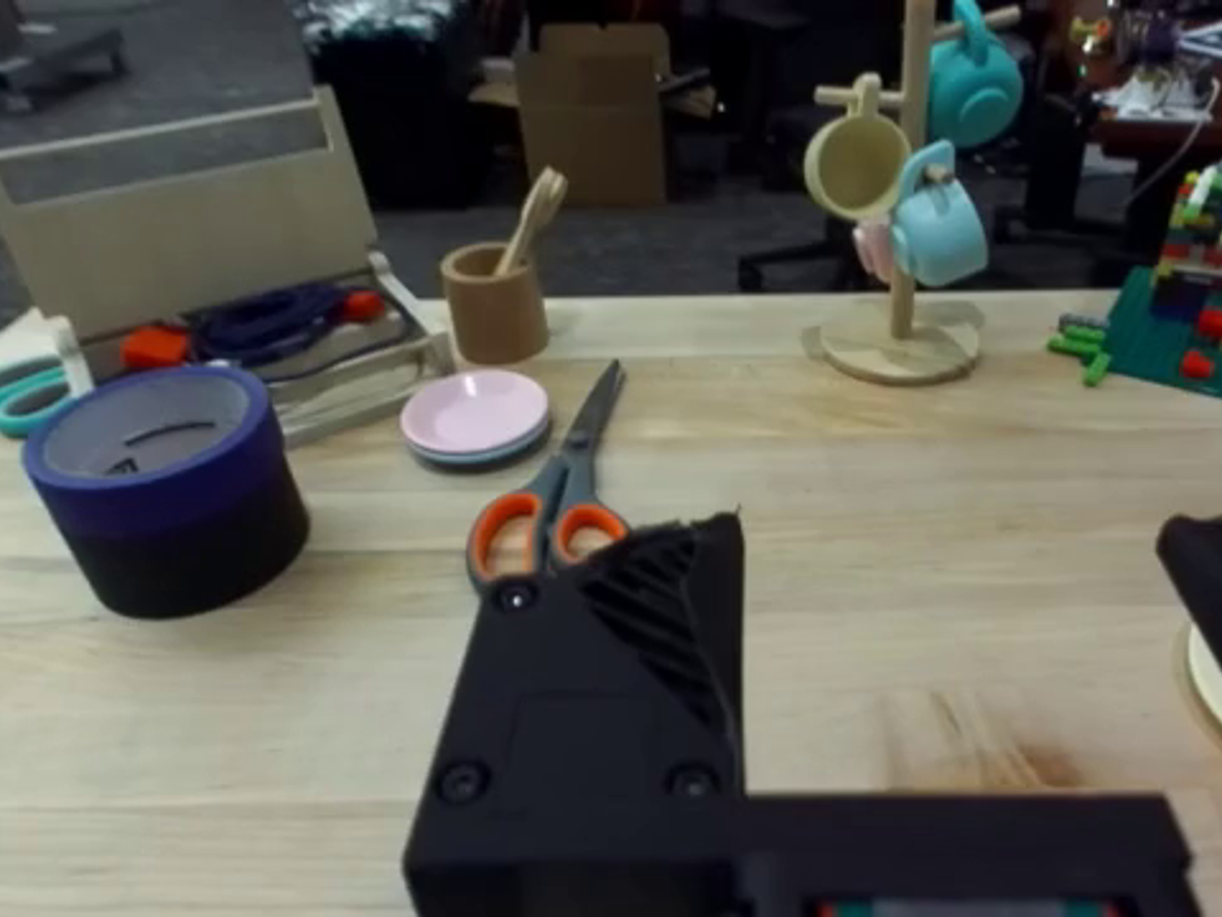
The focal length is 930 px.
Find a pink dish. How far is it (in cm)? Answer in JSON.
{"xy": [477, 411], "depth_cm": 52.8}
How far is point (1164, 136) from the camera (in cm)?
132.1
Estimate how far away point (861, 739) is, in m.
0.35
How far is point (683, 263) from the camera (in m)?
2.77
